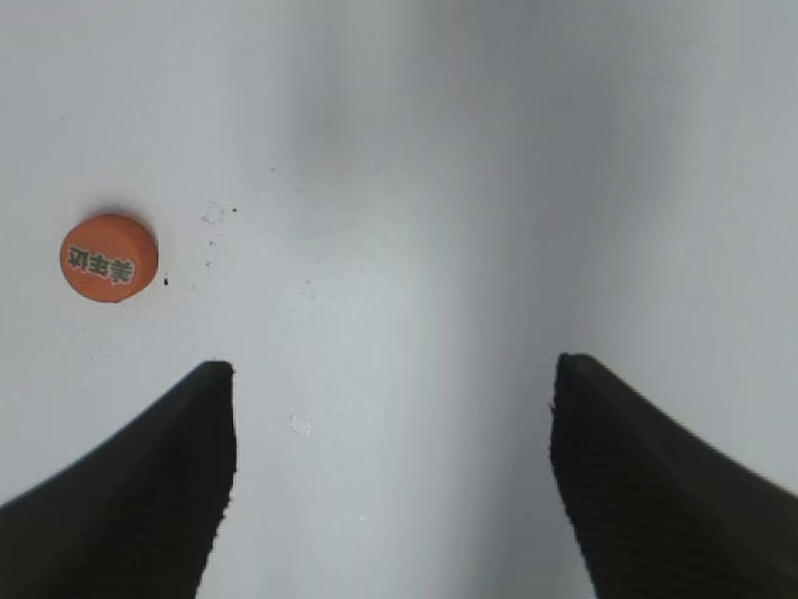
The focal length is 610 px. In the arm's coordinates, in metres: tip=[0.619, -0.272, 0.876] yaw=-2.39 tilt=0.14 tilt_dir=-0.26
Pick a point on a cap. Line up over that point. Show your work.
Cap: at (110, 258)
Going straight down, the gripper lands at: (410, 275)
Offset right in the image ≈ -0.095 m
Offset up in the image ≈ 0.008 m
Image right, in the arm's axes = (cos(yaw), sin(yaw)) = (cos(-2.39), sin(-2.39)) = (-0.731, -0.683)
Image up, in the arm's axes = (-sin(yaw), cos(yaw)) = (0.683, -0.731)
Move = offset right × image right + offset up × image up = -0.095 × (-0.731, -0.683) + 0.008 × (0.683, -0.731) = (0.075, 0.059) m
Goal = tip + move = (0.619, -0.272) + (0.075, 0.059) = (0.694, -0.213) m
Length of the move = √(0.075² + 0.059²) = 0.095 m
Lined up already (within 0.02 m)? 0.095 ≥ 0.02, so no
